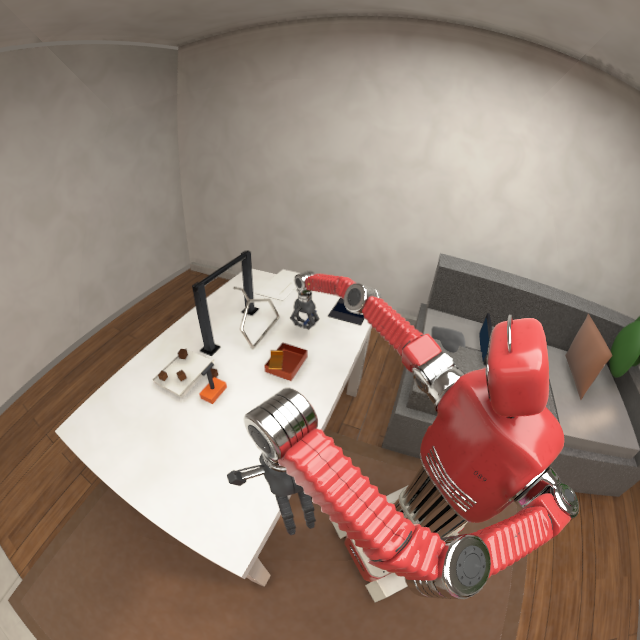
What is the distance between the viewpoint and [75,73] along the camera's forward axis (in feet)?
4.441

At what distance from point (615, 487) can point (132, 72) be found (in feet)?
17.333

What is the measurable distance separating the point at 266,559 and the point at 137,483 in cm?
81.8

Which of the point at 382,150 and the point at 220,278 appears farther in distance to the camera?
the point at 220,278

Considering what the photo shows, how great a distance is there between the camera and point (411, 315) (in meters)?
2.835

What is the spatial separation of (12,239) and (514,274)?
3.935 metres

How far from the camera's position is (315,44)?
1.783 m

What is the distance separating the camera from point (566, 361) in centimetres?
176.4

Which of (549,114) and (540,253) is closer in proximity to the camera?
(549,114)

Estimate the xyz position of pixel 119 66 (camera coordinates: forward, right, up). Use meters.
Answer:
(1.695, -1.846, 2.334)

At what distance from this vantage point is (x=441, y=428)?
0.725m

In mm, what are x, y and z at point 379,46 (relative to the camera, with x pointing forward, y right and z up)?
(1651, 453, 2083)

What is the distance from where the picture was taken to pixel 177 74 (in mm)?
2253

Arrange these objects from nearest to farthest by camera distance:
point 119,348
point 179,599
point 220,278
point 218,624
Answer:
point 218,624 < point 179,599 < point 119,348 < point 220,278

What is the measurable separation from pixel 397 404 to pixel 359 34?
267.4cm

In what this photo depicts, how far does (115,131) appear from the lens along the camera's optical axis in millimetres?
2033

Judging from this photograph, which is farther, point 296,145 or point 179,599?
point 296,145

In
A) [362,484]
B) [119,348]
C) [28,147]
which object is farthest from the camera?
[119,348]

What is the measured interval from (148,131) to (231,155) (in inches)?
38.51

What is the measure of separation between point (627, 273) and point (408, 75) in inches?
97.85

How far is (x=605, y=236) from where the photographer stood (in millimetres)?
1682

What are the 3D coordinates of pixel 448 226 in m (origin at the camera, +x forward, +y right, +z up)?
(2.265, 1.043, 0.759)

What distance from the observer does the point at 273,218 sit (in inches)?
111.61
